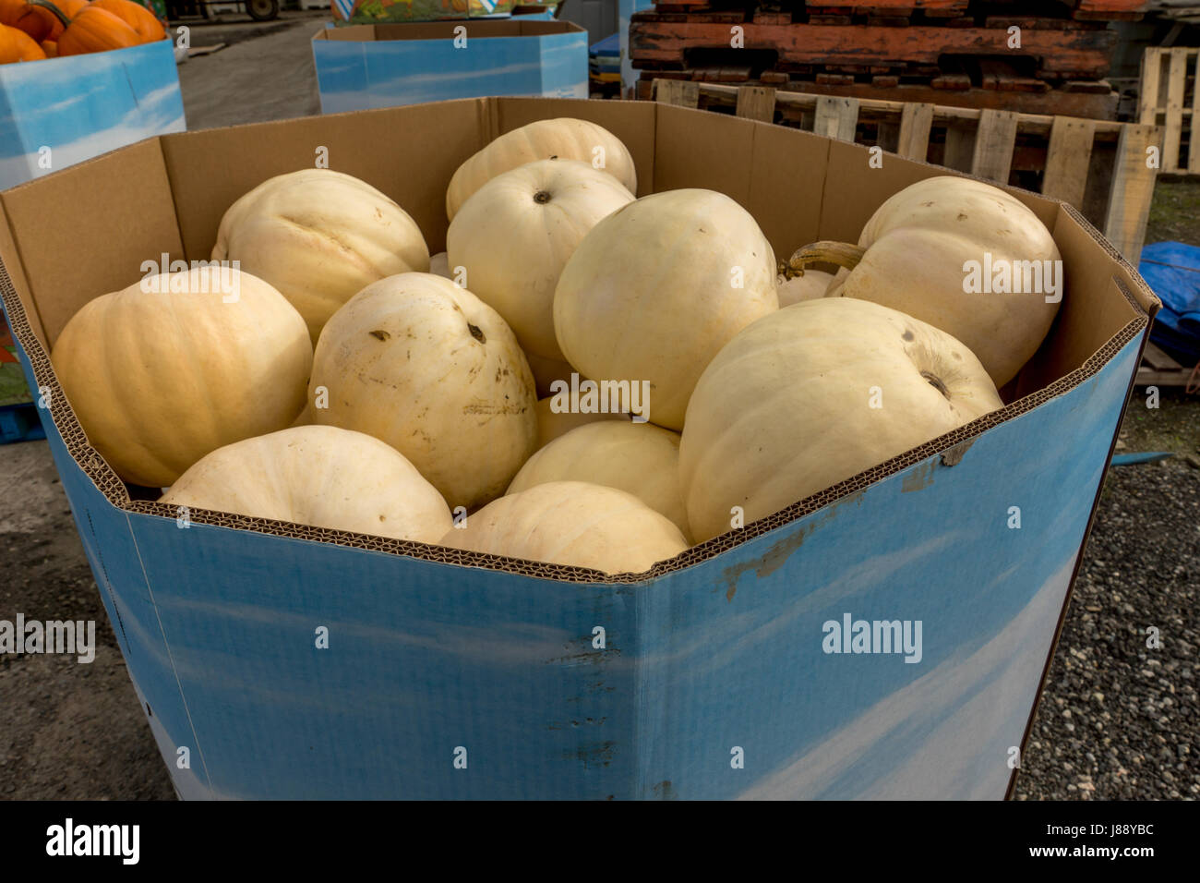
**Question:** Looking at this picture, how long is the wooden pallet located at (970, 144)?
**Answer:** ~1.09 m

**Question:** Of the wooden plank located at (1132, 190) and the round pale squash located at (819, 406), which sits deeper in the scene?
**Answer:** the wooden plank

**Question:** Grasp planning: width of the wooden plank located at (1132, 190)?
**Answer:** ~0.09 m

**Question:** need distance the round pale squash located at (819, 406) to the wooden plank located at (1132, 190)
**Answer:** ~1.53 m

